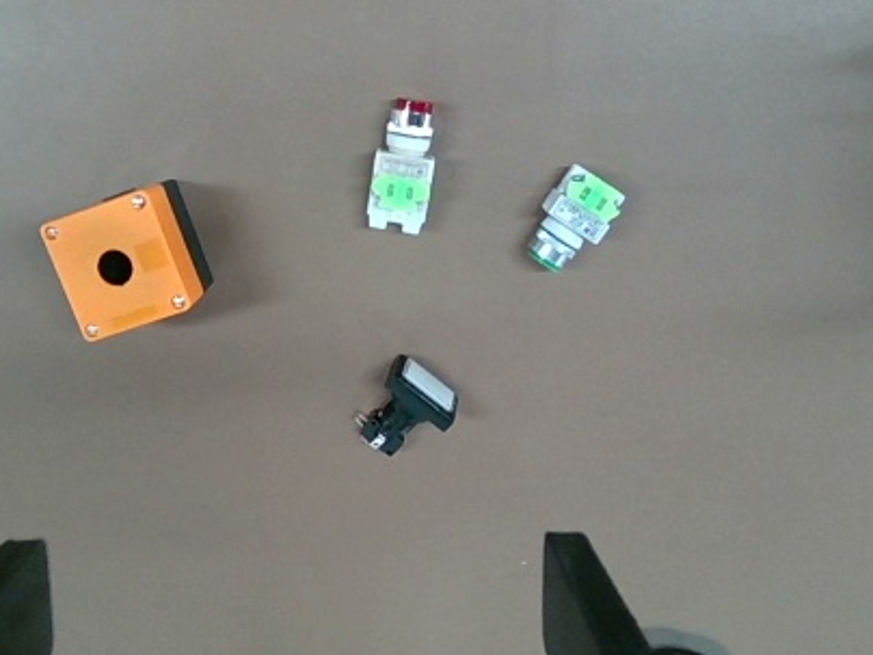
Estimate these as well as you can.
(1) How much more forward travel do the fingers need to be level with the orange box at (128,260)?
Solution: The orange box at (128,260): 34.6 centimeters.
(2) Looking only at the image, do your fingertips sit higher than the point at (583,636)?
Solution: Yes.
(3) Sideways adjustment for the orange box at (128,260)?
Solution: Just about 12.7 centimeters to the left.
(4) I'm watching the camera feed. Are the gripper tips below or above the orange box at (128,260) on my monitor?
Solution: The gripper tips appear below the orange box at (128,260) in the image.
